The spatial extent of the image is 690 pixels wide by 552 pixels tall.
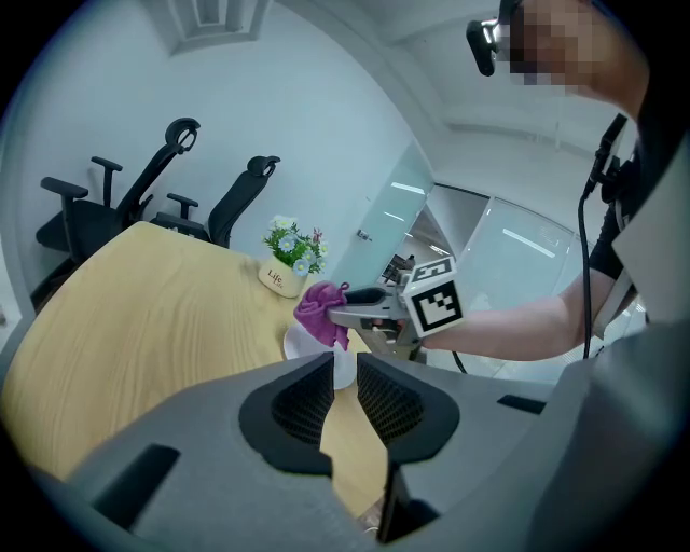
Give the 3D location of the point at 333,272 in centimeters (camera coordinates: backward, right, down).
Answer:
(-203.8, -14.3, -1.3)

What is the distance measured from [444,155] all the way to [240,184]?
295.4 centimetres

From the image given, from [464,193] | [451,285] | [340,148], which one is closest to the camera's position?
[451,285]

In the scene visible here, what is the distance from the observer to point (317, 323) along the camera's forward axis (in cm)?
24.7

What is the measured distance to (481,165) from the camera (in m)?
1.69

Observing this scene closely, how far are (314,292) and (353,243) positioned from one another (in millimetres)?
1760

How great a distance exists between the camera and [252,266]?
43.7 cm

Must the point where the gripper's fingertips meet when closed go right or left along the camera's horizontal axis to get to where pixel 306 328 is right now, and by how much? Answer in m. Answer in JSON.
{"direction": "left", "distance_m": 0.071}

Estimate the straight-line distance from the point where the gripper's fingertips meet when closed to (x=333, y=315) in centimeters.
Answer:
12.9

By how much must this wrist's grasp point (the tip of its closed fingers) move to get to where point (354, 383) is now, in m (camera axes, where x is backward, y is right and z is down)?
(-0.164, 0.009, 0.155)

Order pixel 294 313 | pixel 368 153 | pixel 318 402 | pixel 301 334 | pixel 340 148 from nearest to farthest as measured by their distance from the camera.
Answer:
pixel 318 402, pixel 294 313, pixel 301 334, pixel 340 148, pixel 368 153

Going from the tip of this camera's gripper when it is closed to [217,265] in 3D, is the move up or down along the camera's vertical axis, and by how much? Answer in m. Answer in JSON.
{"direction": "up", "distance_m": 0.072}

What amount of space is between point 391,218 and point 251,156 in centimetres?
174.6

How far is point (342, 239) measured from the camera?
1.87 m

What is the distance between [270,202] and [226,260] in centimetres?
112.9

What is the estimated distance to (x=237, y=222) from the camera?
122.2 cm

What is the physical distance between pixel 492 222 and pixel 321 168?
2070 mm

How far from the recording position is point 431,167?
2.04m

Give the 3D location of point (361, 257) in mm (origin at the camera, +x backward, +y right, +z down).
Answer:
(-2156, 222, -216)

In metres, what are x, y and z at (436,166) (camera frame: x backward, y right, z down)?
(-2.147, 1.465, -1.721)

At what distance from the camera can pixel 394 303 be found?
0.720ft

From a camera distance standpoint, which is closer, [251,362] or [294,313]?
[251,362]

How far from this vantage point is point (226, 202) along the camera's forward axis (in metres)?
0.93

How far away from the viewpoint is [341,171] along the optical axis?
1465mm

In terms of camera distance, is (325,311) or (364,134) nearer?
(325,311)

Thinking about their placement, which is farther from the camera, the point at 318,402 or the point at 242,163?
the point at 242,163

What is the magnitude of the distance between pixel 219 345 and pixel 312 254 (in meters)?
0.26
